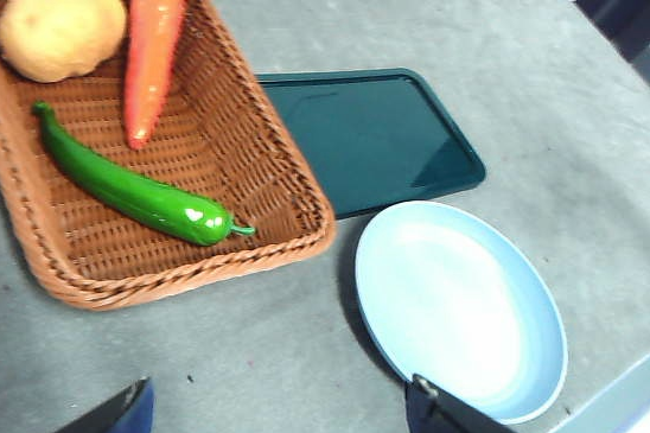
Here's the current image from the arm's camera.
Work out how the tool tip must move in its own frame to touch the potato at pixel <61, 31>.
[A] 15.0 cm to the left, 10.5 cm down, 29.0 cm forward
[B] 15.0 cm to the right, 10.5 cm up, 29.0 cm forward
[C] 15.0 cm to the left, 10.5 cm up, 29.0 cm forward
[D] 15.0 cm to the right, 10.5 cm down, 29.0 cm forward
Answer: C
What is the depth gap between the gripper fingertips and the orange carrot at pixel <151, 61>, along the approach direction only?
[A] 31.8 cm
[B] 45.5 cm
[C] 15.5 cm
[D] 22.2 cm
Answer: A
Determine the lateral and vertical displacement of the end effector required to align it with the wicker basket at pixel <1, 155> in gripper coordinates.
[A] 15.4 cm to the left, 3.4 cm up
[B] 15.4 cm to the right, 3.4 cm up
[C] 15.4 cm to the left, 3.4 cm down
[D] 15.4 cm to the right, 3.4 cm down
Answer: A
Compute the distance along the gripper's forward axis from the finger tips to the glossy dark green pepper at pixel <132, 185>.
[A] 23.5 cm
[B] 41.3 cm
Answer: A
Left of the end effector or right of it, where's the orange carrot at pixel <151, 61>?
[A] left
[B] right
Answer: A
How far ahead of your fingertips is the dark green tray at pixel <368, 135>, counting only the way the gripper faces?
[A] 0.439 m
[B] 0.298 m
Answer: A
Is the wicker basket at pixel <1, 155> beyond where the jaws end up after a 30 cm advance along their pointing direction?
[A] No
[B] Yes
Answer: A
